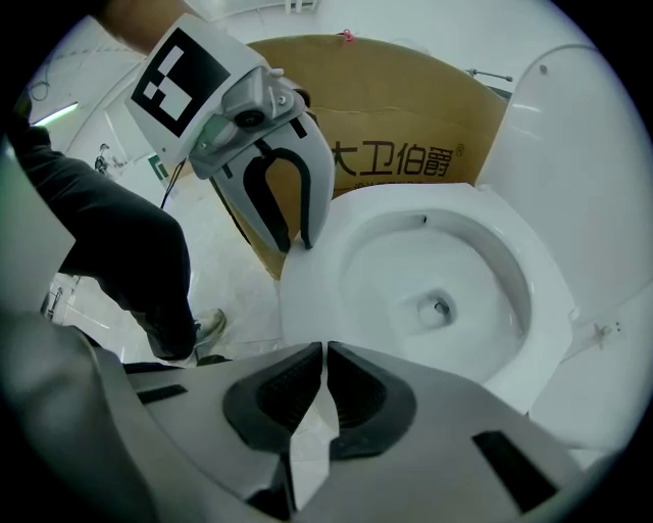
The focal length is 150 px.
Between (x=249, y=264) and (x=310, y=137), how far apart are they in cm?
63.7

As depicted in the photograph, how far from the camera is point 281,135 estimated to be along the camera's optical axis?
8.7 centimetres

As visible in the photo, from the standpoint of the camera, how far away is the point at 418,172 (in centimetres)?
30.8

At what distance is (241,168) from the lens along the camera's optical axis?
9.9 cm

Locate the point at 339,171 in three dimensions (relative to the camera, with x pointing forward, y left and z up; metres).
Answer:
(0.285, -0.025, 0.187)

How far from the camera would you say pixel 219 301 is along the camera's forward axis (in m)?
0.535

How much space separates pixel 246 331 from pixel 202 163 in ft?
1.715

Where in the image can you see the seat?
[501,235]

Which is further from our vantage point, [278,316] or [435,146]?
[278,316]

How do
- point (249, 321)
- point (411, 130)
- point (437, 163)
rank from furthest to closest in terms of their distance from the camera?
1. point (249, 321)
2. point (437, 163)
3. point (411, 130)

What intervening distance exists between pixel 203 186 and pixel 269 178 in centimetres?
166.2

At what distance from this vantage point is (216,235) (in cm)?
76.5

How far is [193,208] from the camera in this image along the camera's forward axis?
1.004 metres

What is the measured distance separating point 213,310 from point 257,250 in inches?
11.97

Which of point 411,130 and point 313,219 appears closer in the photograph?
point 313,219

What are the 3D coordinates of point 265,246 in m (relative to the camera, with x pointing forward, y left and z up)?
(0.411, 0.170, 0.046)

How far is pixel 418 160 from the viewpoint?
286 mm

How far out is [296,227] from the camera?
37.6cm
